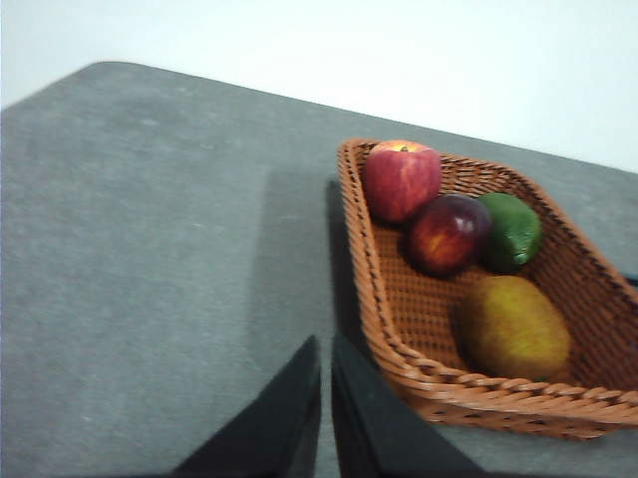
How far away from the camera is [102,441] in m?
0.204

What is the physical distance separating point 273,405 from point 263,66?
2.155ft

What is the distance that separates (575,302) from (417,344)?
12.7cm

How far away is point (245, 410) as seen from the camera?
8.4 cm

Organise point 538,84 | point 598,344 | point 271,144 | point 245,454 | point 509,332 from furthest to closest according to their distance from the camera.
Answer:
1. point 538,84
2. point 271,144
3. point 598,344
4. point 509,332
5. point 245,454

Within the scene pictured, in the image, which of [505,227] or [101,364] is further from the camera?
[505,227]

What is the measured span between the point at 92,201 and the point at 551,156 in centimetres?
69.4

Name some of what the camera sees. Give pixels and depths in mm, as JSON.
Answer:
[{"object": "dark purple fruit", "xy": [446, 233], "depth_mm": 329}, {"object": "red apple", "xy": [402, 179], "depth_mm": 368}, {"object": "brownish-orange fruit", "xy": [513, 327], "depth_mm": 263}, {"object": "green fruit", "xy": [511, 229], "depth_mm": 356}, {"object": "wicker basket", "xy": [419, 329], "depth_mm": 301}]

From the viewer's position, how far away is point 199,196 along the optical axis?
39.7 centimetres

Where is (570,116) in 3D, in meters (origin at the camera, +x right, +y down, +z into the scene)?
(0.393, -0.200, 0.733)

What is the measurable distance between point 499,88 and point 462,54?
8.5 cm

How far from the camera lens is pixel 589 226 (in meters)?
0.544

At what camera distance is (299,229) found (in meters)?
0.388

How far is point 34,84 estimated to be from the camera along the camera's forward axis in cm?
65.6

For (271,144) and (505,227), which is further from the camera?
(271,144)

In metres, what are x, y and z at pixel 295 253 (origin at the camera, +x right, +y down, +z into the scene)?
(-0.025, 0.011, 0.357)

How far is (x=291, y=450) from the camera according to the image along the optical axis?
0.080m

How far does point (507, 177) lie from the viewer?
17.69 inches
